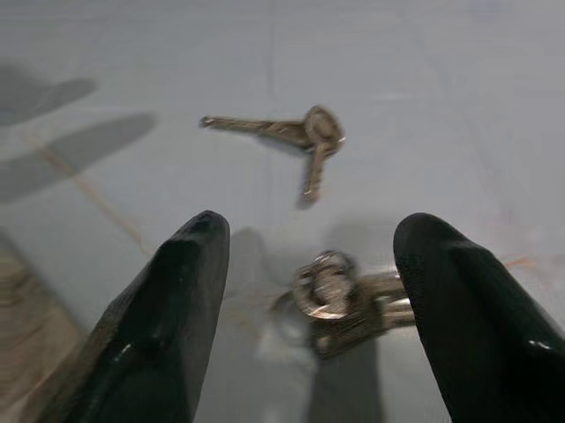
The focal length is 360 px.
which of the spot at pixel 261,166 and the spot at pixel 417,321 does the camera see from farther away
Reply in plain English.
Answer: Probably the spot at pixel 261,166.
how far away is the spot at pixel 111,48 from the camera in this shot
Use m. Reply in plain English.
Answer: Roughly 0.224 metres from the viewpoint.
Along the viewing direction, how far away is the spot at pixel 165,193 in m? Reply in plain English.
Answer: Looks like 0.149 metres.
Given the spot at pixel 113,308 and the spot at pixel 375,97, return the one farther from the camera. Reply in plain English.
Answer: The spot at pixel 375,97, it's more distant.
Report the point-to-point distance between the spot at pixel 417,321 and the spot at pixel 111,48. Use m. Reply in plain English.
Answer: I'd say 0.231 metres.
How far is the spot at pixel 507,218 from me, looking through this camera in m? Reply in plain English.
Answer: Estimated at 0.150 metres.
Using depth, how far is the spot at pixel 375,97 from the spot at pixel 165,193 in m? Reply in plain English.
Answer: It's about 0.130 metres.
